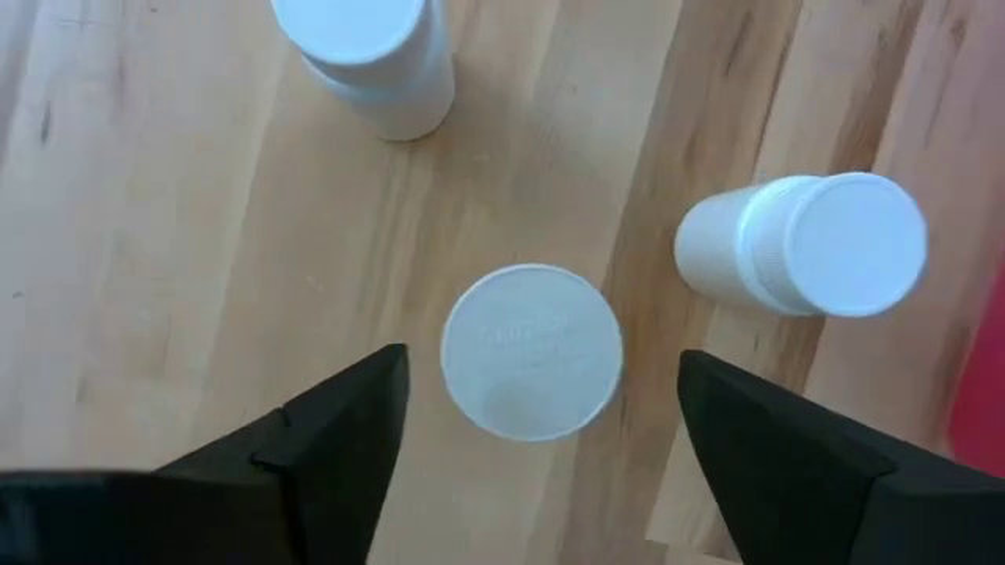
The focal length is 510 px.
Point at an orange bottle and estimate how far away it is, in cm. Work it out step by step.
Pixel: (531, 352)
Edges: (442, 353), (622, 353)
Size in pixels = 622 − 442 = 180 px
Physical size ≈ 4.4 cm
Depth = focal length × physical size / size in pixels = 510 × 4.4 / 180 = 12.5 cm
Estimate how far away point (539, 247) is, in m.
0.19
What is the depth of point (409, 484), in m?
0.19
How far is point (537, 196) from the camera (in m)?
0.19
